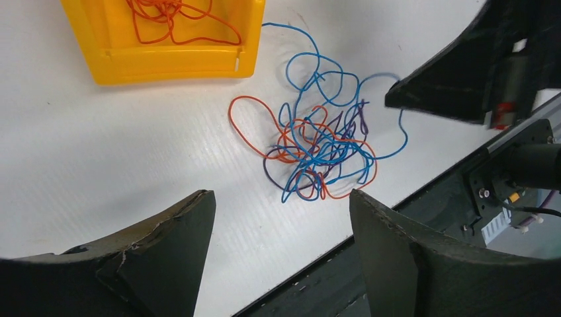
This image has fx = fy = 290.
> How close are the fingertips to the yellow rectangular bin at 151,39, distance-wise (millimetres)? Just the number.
184
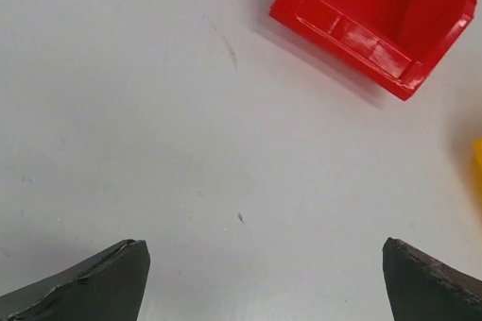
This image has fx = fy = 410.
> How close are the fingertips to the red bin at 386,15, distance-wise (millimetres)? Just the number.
296
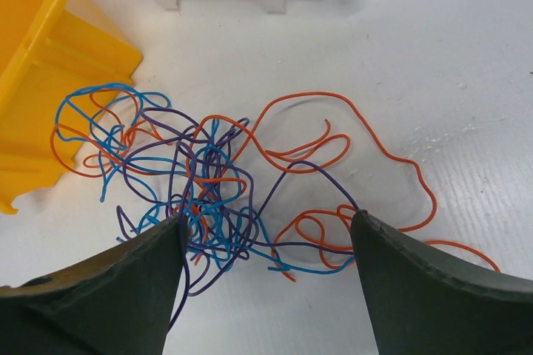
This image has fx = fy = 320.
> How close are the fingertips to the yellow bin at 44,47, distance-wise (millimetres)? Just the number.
172
